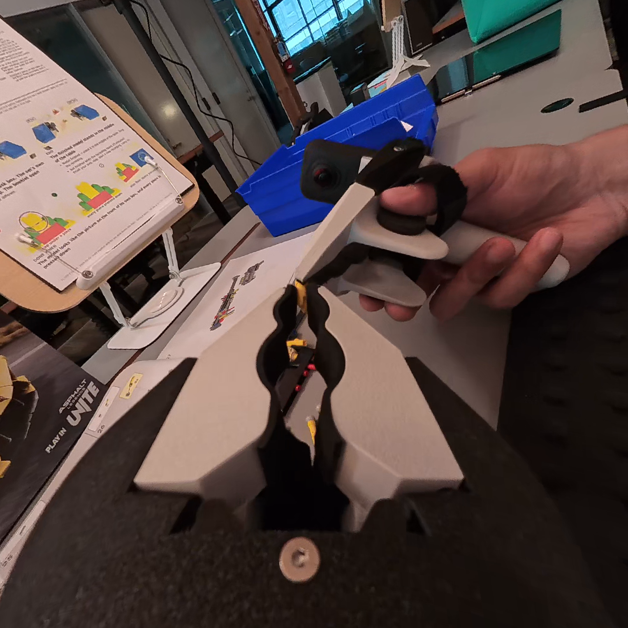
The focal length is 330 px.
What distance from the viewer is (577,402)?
163 millimetres

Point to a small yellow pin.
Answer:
(299,289)

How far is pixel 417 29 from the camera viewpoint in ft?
9.640

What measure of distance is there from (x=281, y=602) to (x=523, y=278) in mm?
200

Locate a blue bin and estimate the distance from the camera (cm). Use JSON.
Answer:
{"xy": [278, 196], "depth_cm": 54.7}

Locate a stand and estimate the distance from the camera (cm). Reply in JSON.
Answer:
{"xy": [103, 173], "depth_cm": 50.9}

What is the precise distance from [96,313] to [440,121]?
6.381 feet

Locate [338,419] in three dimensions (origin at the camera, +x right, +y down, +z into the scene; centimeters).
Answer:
(0.6, 2.5, 7.6)

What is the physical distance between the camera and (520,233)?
8.46 inches

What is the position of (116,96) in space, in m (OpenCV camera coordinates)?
(-2.296, -2.505, 3.905)

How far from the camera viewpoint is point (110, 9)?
12.622 feet

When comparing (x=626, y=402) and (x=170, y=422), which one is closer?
(x=170, y=422)

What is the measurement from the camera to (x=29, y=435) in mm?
359

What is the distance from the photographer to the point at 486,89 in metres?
0.674

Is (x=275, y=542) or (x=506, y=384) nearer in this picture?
(x=275, y=542)

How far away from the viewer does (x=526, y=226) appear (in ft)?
0.697

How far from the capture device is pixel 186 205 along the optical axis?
0.572 meters

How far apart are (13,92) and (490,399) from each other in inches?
27.84

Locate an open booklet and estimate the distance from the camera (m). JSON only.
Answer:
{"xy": [244, 297], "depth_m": 0.478}

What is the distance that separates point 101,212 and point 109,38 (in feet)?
15.909

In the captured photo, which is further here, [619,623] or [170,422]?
[619,623]
